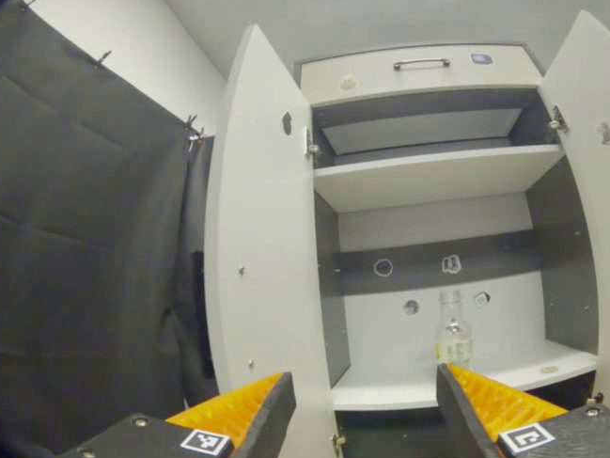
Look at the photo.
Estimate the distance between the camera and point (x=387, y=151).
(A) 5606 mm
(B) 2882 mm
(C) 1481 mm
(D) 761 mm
(D)

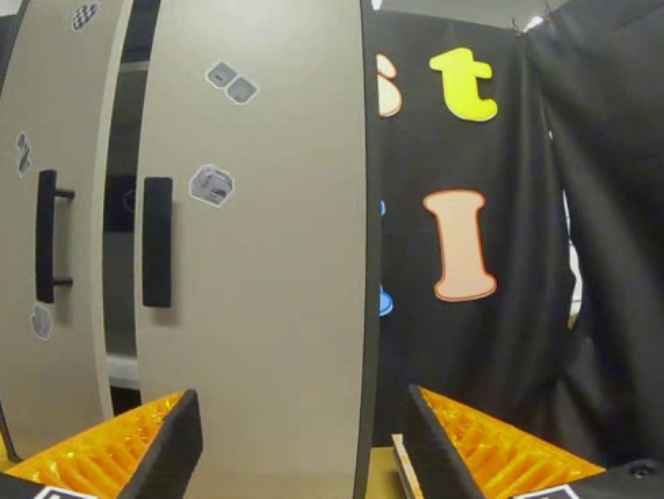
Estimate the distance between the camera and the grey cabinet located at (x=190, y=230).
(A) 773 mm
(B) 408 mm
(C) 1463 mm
(B)

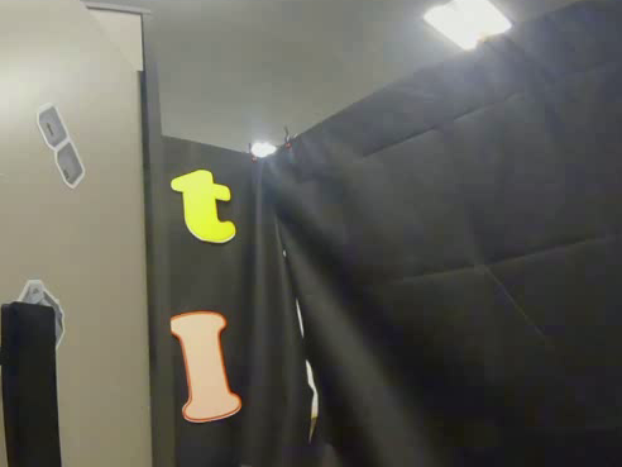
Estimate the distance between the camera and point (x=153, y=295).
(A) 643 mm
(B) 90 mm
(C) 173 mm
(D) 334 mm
(D)

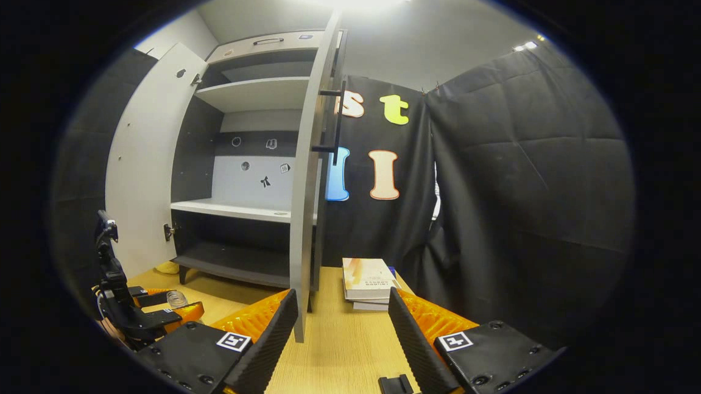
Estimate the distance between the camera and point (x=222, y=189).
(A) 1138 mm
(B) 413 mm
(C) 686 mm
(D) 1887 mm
(C)

